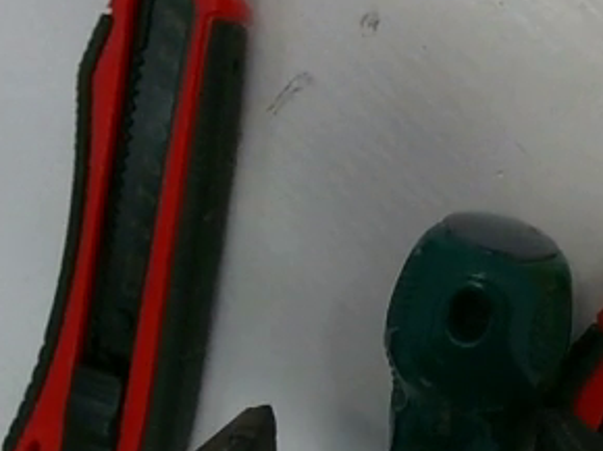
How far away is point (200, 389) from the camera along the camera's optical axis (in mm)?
191

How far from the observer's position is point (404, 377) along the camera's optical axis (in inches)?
5.69

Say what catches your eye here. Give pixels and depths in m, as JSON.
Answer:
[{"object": "stubby dark green screwdriver", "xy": [466, 358], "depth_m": 0.135}]

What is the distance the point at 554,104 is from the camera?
15.7 centimetres

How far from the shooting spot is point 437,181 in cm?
16.7

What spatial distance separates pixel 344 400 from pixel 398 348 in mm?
38

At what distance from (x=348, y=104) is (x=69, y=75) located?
65 millimetres

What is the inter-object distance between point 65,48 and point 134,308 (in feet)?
0.198

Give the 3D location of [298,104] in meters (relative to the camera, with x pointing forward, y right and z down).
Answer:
(0.175, 0.000, -0.025)

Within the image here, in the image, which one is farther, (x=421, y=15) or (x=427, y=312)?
(x=421, y=15)

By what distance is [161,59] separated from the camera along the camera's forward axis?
0.170 metres

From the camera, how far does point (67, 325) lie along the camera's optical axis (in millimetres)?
183

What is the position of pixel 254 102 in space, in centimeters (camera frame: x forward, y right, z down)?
(17.9, -0.9, -2.6)

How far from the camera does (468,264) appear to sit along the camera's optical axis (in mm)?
136

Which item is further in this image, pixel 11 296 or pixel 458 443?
pixel 11 296

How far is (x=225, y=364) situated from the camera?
0.617 ft
